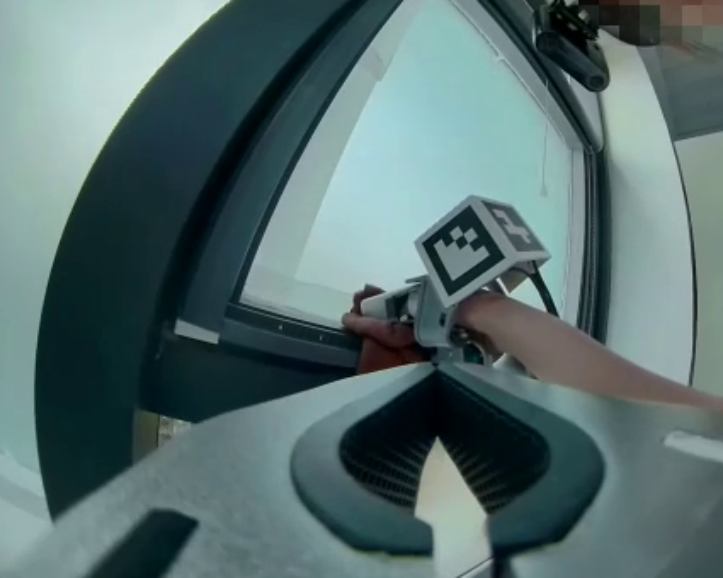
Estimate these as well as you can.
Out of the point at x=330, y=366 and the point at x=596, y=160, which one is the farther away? The point at x=596, y=160
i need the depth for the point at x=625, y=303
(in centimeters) 50.2 centimeters
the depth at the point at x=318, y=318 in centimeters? 31.5 centimeters
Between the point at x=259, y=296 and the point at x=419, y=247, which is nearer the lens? The point at x=419, y=247
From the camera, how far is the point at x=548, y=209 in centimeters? 55.3 centimeters
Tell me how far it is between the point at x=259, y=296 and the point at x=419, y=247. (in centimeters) 18.1 centimeters
